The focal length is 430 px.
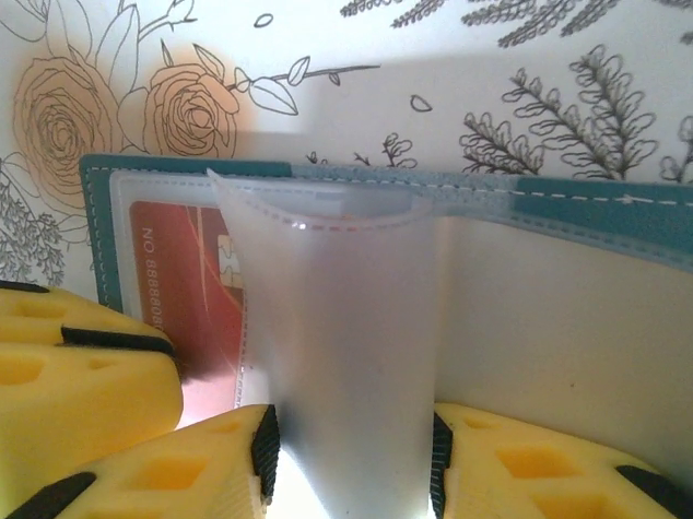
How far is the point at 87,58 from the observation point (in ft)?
0.34

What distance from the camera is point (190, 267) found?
0.309 feet

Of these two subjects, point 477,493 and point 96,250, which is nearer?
point 477,493

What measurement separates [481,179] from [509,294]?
22 millimetres

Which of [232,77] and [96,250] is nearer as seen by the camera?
[232,77]

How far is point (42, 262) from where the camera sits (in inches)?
5.08

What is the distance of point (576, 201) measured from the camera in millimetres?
72

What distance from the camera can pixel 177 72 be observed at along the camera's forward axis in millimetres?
95

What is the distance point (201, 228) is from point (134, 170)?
2.5 cm

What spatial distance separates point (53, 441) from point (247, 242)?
1.71 inches

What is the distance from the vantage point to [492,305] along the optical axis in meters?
0.08

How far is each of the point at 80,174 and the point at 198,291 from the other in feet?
0.16

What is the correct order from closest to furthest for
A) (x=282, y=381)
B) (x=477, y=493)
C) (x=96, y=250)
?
(x=477, y=493) → (x=282, y=381) → (x=96, y=250)

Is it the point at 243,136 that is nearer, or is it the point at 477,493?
the point at 477,493

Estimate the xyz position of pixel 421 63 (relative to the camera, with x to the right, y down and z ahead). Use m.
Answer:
(0.013, -0.035, 0.076)

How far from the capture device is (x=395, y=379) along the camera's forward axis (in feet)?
0.26

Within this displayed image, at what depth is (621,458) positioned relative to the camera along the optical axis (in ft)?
0.21

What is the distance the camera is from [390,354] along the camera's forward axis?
0.251 feet

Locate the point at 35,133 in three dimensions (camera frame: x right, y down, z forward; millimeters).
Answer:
(-85, -34, 116)

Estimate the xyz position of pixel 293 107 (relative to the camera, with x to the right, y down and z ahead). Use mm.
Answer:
(-11, -31, 87)

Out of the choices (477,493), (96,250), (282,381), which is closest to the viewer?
(477,493)

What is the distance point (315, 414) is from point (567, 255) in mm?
55

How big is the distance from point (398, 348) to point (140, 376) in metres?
0.05
